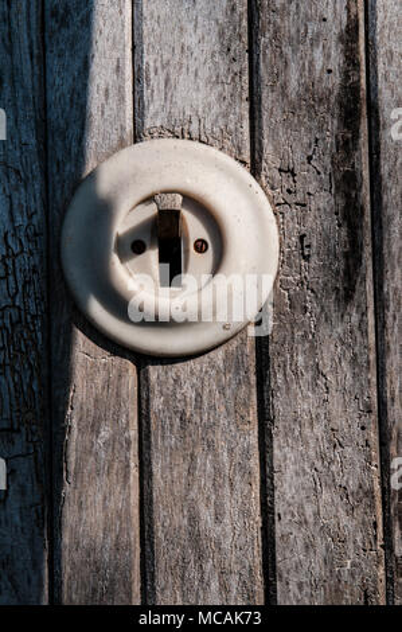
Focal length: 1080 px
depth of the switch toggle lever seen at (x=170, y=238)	13.0 inches
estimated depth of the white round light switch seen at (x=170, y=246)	13.2 inches
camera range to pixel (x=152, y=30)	13.5 inches
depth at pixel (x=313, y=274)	13.6 inches
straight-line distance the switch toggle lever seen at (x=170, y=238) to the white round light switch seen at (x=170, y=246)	0.2 inches
